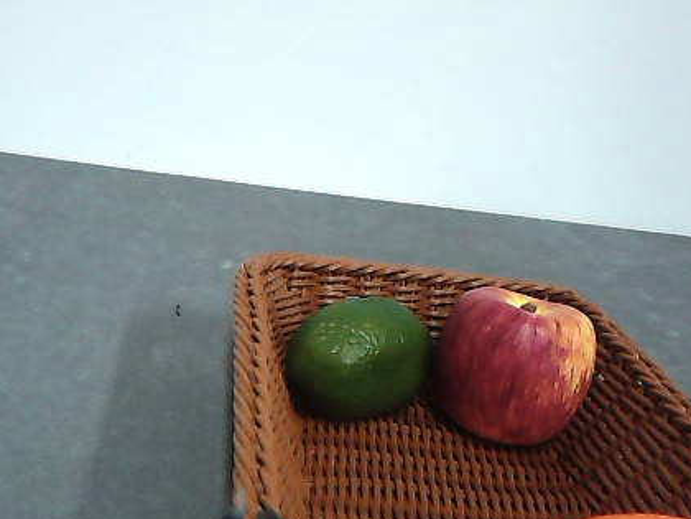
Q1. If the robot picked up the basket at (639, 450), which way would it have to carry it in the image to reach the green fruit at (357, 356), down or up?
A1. up

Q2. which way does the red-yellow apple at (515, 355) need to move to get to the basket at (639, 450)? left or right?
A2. right

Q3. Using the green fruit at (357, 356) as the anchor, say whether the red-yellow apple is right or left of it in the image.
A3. right

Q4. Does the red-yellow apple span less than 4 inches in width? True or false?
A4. true

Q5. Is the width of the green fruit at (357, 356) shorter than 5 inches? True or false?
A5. true

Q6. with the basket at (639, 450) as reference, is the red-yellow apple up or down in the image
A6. up

